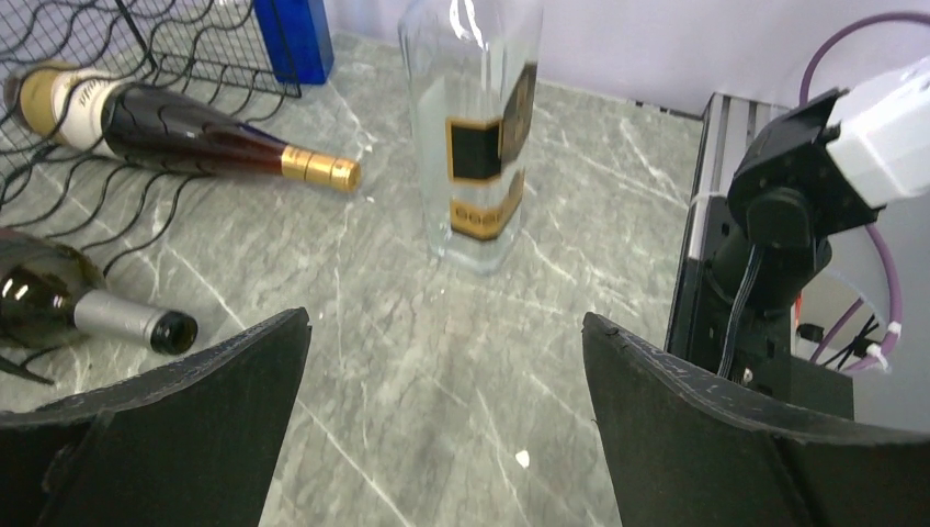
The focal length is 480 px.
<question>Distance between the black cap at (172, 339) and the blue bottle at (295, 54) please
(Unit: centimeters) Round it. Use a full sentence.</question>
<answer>The direct distance between the black cap at (172, 339) and the blue bottle at (295, 54) works out to 37 cm.</answer>
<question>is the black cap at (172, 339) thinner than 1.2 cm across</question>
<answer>No.</answer>
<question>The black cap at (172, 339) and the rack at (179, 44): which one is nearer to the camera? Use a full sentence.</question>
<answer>Between the black cap at (172, 339) and the rack at (179, 44), the one closer to the camera is the black cap.</answer>
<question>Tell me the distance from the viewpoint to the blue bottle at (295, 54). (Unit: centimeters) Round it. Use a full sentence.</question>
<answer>Looking through the camera, the blue bottle at (295, 54) is about 53 cm away.</answer>
